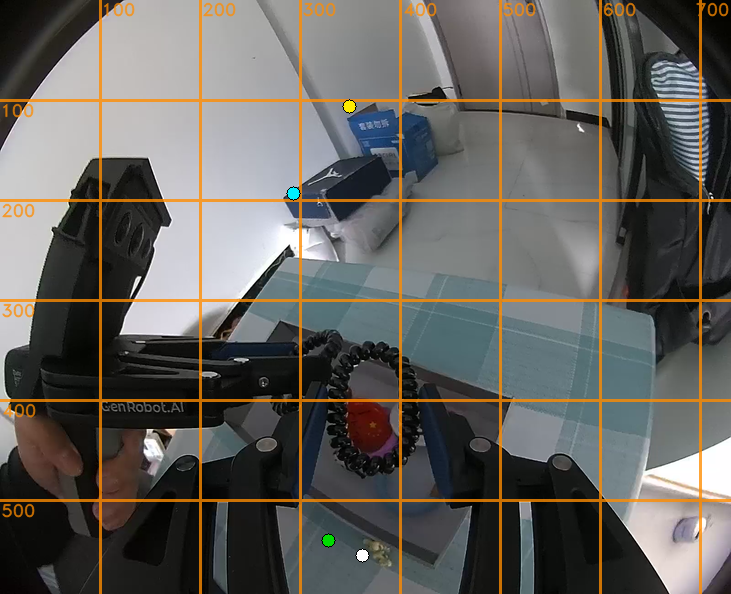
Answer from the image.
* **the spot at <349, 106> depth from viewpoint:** 42.6 inches
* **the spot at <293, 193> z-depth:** 38.8 inches
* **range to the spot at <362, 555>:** 5.8 inches
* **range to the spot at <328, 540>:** 6.3 inches
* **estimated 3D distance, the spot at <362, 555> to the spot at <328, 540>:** 1.2 inches
